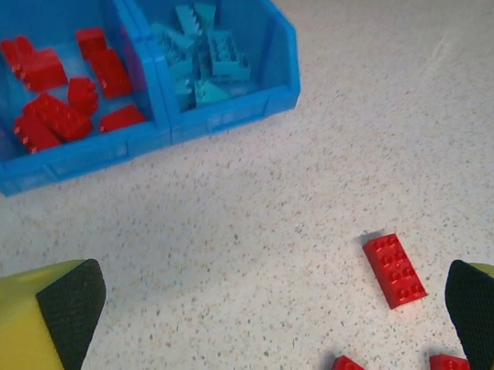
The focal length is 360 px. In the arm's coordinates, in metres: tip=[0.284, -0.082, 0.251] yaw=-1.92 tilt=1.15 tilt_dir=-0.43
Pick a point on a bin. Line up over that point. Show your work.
Bin: pixel (224, 117)
Where the gripper would land: below the image
Gap right in the image ≈ -0.022 m
Gap up in the image ≈ 0.230 m
Image right, in the arm's axes = (cos(yaw), sin(yaw)) = (cos(-1.92), sin(-1.92)) = (-0.342, -0.940)
Image up, in the arm's axes = (-sin(yaw), cos(yaw)) = (0.940, -0.342)
Move = gap right × image right + gap up × image up = -0.022 × (-0.342, -0.940) + 0.230 × (0.940, -0.342) = (0.224, -0.058) m
Goal = tip + move = (0.284, -0.082) + (0.224, -0.058) = (0.508, -0.140) m
Distance to move = √(0.224² + (-0.058)²) = 0.231 m
Lined up before the move (within 0.02 m)? 0.231 ≥ 0.02, so no
